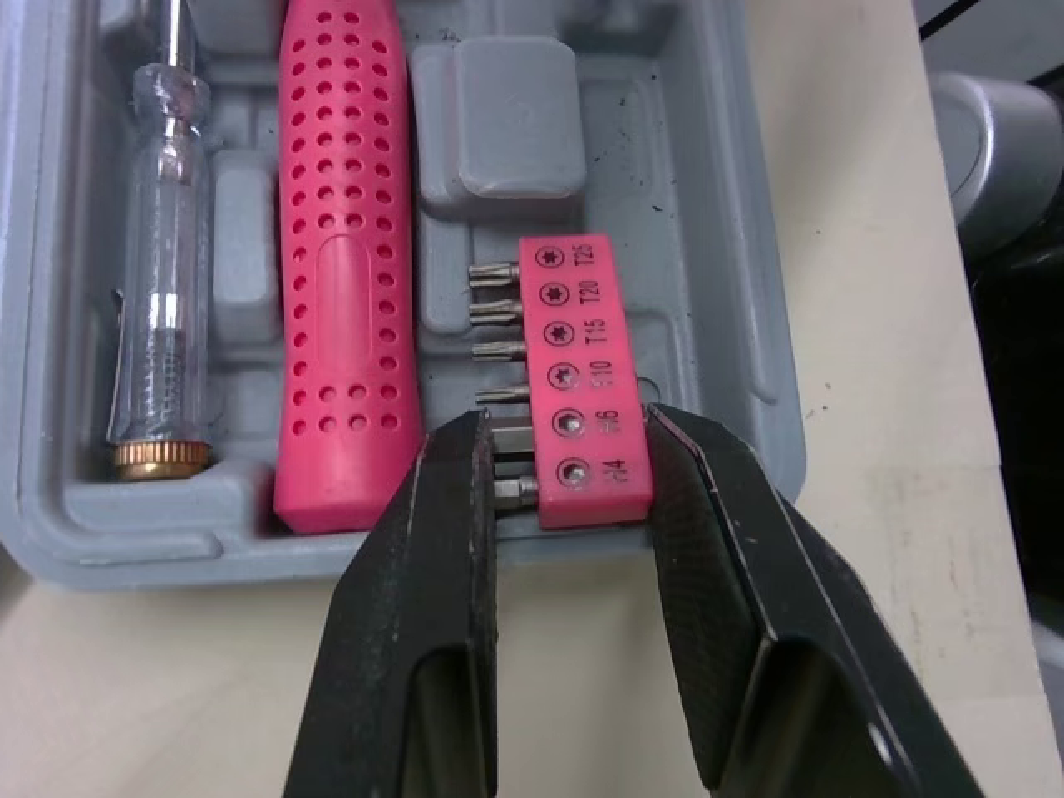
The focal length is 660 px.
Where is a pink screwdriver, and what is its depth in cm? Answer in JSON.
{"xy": [349, 406], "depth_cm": 9.9}
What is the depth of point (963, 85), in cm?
28.9
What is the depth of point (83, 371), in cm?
9.8
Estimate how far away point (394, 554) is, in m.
0.065
